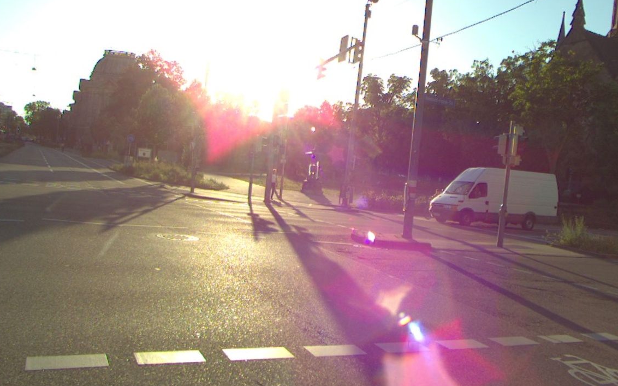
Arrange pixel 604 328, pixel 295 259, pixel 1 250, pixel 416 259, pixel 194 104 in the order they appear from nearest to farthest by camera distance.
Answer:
pixel 604 328 → pixel 1 250 → pixel 295 259 → pixel 416 259 → pixel 194 104

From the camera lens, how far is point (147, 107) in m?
51.5

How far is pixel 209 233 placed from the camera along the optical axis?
441 inches

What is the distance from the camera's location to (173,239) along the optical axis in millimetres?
9986

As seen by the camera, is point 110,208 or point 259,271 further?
point 110,208

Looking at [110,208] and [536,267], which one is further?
[110,208]

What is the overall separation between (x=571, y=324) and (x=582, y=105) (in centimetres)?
3402

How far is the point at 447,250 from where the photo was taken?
1327 cm

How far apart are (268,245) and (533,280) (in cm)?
507

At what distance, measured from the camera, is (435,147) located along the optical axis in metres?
65.7

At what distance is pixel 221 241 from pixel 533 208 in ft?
65.3

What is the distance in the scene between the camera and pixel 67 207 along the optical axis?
43.4 feet

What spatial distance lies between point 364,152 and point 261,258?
70613 millimetres

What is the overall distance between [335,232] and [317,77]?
30.7 feet

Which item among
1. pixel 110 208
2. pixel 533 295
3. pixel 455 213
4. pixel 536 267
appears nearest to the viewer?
pixel 533 295

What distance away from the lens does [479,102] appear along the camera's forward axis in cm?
5112

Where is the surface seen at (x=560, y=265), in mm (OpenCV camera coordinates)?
(6081, 1688, 12801)

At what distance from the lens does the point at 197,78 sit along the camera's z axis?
40.3 m

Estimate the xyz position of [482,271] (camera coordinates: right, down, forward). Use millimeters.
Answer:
(3379, 1467, 10395)

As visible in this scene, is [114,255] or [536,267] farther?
[536,267]

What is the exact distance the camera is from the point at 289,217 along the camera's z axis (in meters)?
17.9

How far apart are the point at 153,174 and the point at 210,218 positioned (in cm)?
2369

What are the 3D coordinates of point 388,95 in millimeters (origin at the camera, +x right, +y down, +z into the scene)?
(11740, -13885, 78972)
